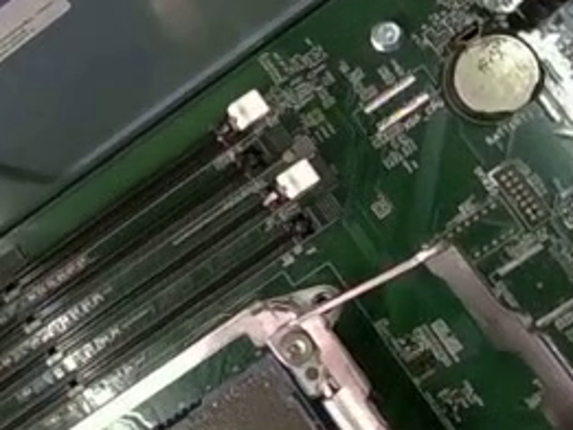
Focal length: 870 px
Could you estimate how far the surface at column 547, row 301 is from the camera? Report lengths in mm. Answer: That's 223 millimeters.
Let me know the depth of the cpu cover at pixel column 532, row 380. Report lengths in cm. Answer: Maybe 22.3 centimeters.
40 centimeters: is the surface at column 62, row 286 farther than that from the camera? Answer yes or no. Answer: No
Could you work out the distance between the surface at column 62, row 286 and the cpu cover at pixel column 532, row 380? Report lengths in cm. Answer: approx 11.8 centimeters
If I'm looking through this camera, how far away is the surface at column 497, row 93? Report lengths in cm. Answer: It's roughly 21.9 centimeters from the lens.
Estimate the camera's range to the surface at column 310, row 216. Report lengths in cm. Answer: Roughly 21.8 centimeters from the viewpoint.
